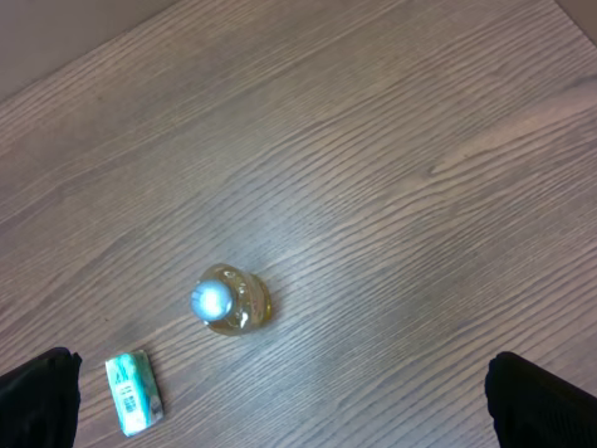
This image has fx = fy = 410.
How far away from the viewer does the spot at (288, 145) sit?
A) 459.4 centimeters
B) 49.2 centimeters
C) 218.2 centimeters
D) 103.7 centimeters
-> B
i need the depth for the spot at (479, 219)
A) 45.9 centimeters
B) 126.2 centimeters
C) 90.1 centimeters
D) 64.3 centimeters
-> A
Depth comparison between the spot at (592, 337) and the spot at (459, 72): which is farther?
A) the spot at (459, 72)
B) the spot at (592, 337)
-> A
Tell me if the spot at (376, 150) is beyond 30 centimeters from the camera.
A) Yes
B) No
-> A
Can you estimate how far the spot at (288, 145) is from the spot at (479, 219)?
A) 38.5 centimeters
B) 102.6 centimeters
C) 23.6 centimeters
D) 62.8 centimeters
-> C
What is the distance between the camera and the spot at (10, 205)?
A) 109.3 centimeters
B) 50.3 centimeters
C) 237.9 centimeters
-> B
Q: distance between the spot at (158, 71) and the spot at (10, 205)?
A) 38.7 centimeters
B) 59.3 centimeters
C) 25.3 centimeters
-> C
